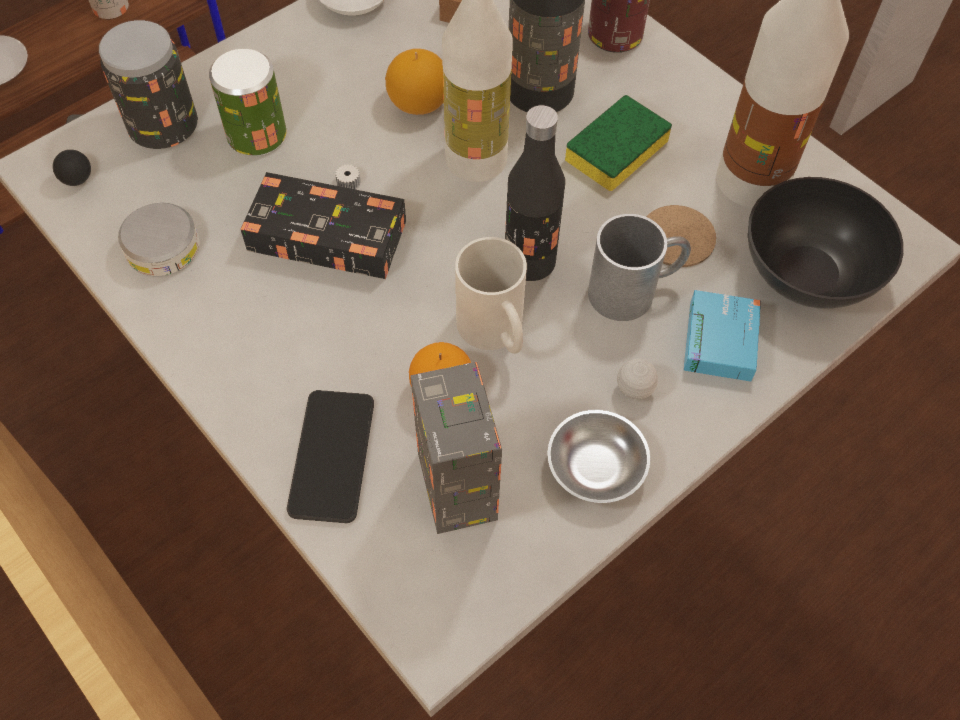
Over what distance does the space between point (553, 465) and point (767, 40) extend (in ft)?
1.585

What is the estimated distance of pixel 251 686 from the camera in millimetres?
1741

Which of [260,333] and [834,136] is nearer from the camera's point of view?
[260,333]

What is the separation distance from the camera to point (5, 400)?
2.016 meters

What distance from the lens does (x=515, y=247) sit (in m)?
1.076

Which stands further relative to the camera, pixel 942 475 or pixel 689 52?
pixel 942 475

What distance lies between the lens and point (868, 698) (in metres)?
1.741

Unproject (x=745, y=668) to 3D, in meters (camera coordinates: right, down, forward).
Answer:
(0.450, 0.523, 1.764)

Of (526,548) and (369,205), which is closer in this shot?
(526,548)

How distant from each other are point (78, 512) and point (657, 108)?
1.267m

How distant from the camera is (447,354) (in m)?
1.062

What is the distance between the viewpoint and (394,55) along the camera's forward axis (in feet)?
4.490

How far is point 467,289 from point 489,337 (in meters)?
0.081

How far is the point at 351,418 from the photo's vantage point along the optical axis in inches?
42.63

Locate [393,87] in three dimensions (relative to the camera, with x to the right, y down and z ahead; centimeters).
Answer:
(-10.5, -33.2, 126.7)

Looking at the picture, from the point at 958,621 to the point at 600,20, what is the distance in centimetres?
121.4

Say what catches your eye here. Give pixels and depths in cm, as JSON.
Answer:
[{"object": "mug", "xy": [490, 309], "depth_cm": 106.8}]

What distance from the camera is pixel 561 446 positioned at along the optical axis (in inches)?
41.94
